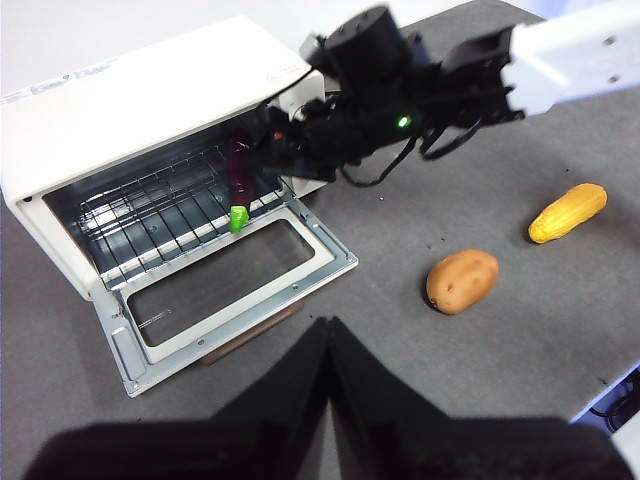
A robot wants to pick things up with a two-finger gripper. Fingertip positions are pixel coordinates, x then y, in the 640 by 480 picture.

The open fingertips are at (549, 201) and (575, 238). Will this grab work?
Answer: Yes

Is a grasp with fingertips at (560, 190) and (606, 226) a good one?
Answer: Yes

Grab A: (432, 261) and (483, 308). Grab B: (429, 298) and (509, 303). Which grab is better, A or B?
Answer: A

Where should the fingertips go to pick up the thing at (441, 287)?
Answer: [[442, 256], [490, 305]]

